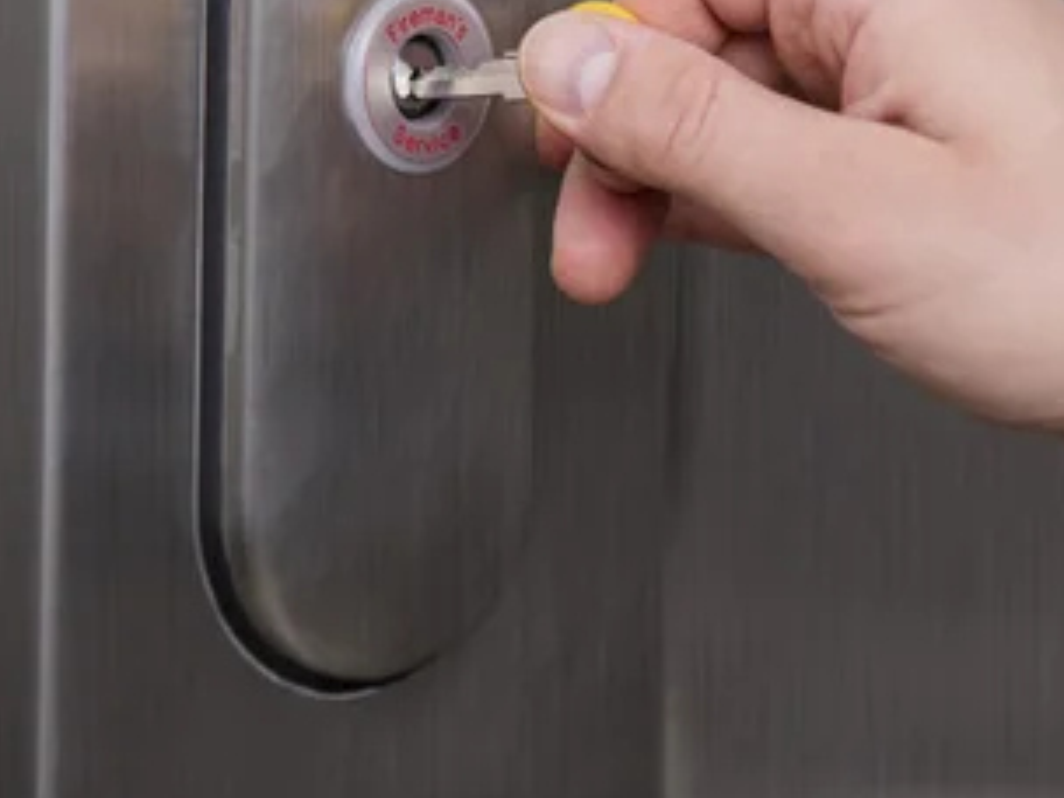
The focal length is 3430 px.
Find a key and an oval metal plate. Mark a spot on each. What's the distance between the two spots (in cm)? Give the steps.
Key: pixel (484, 71), depth ≈ 67.0 cm
Oval metal plate: pixel (362, 239), depth ≈ 65.6 cm
Difference in the image plane ≈ 4.0 cm
Depth difference = 67.0 - 65.6 = 1.4 cm
Total distance = sqrt(difference in the image plane^2 + depth difference^2) = sqrt(4.0^2 + 1.4^2) = 4.2 cm
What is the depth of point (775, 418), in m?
0.80
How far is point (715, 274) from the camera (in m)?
0.80
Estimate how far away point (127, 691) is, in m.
0.62
